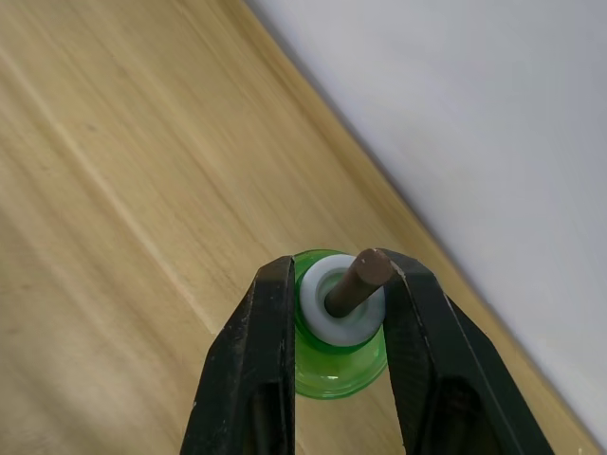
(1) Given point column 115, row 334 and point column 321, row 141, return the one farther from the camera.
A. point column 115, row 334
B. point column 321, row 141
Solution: B.
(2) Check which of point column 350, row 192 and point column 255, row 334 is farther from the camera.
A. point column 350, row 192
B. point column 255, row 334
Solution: A.
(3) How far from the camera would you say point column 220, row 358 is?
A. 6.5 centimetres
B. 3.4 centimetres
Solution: A.
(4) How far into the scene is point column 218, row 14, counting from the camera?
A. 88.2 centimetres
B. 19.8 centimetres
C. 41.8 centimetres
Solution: B.
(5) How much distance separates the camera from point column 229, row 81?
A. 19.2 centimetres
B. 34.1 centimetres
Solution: A.
